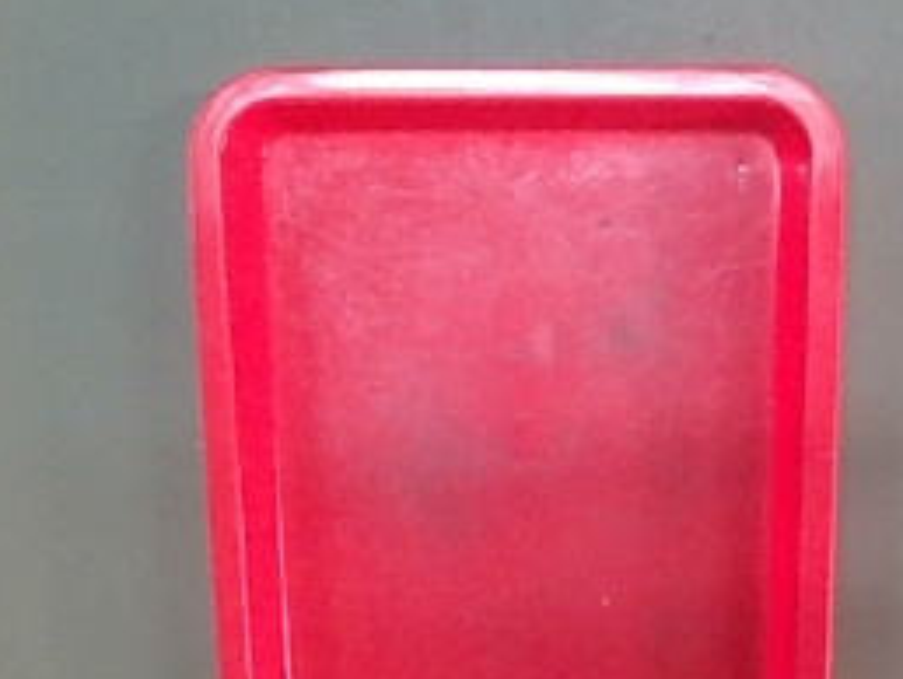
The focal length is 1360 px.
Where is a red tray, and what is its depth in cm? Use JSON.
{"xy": [516, 309], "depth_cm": 58.3}
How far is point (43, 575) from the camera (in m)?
0.611
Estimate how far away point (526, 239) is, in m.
0.577
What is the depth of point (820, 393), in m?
0.564
